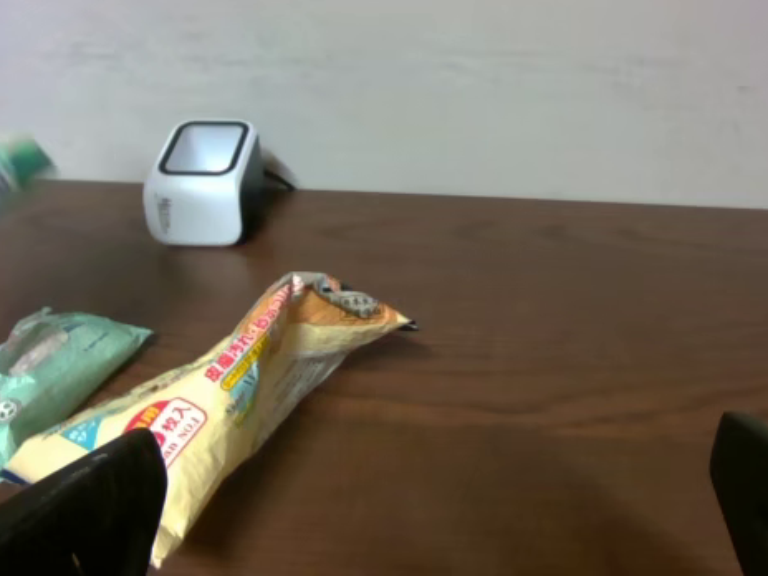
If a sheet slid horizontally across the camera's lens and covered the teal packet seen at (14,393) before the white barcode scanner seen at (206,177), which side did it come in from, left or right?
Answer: Left.
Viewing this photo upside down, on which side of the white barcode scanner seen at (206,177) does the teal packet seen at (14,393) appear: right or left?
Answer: Right.
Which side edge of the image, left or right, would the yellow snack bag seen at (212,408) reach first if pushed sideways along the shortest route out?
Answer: Left.
